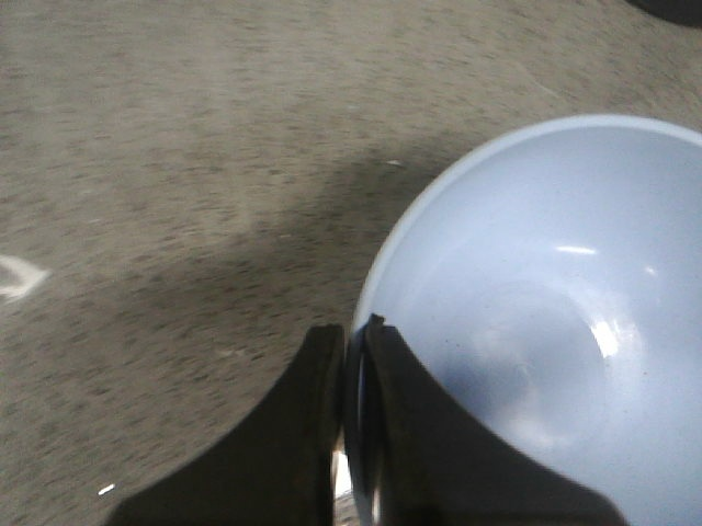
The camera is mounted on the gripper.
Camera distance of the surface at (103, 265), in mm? 240 mm
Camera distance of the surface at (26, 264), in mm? 236 mm
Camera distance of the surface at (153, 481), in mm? 227 mm
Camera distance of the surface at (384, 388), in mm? 90 mm
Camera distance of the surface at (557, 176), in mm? 147 mm
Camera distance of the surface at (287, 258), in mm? 253 mm
